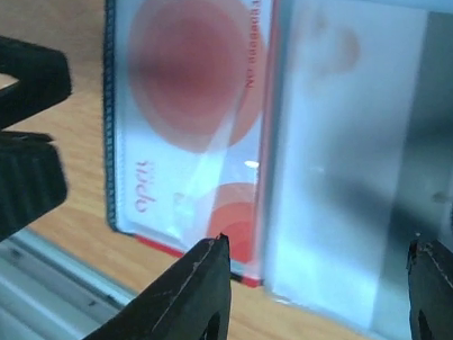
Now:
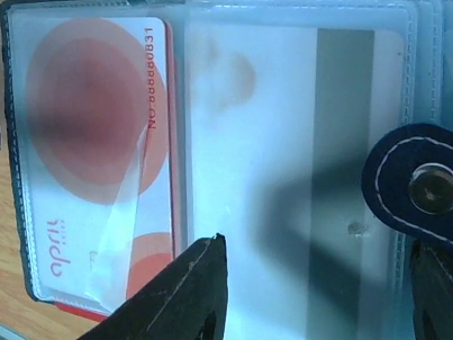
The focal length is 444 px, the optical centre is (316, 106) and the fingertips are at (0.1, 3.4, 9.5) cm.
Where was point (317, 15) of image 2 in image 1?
out of view
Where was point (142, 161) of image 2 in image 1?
[236, 117]
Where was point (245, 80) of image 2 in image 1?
[349, 52]
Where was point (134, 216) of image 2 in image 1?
[222, 166]
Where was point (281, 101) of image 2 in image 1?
[382, 72]
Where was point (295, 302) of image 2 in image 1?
[370, 256]
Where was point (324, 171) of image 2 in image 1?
[416, 136]
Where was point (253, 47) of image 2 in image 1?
[361, 22]
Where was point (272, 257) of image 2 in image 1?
[354, 215]
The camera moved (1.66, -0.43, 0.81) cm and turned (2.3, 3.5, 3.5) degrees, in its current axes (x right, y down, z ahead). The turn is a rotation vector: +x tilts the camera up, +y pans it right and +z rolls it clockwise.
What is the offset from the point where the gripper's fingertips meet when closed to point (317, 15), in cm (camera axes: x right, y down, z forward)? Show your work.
In image 1: out of view, so can't triangulate
Depth by eye ≈ 9.3 cm
Right of the camera = (x - centre x) * depth / focal length = (317 - 316) * 9.3 / 444 = 0.0 cm
Down from the camera = (y - centre y) * depth / focal length = (15 - 106) * 9.3 / 444 = -1.9 cm
Offset = (right, down, depth) - fingertips = (0.0, -1.9, 9.3) - (0.1, 3.4, 9.5) = (-0.1, -5.3, -0.2) cm
Between the fingers? no
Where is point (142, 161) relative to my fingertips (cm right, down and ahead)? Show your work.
In image 1: (236, 117)
Lens distortion: small
Corrected for the turn = (236, 117) rotated by (-2.3, -3.5, -3.5) degrees = (209, 141)
Shift in x = 209 - 142 = 67 px
Pixels from centre = 209 - 316 = -107 px
Depth = (focal length * move right - pixels from centre * move ahead) / shift = (444 * 1.66 - (-107) * 0.81) / 67 = (737.04 - (-86.67)) / 67 = 823.71 / 67 = 12.3 cm
Right of the camera = (x - centre x) * depth / focal length = (142 - 316) * 12.3 / 444 = -4.8 cm
Down from the camera = (y - centre y) * depth / focal length = (161 - 106) * 12.3 / 444 = 1.5 cm
Offset = (right, down, depth) - fingertips = (-4.8, 1.5, 12.3) - (0.1, 3.4, 9.5) = (-4.9, -1.9, 2.8) cm
Between the fingers? no
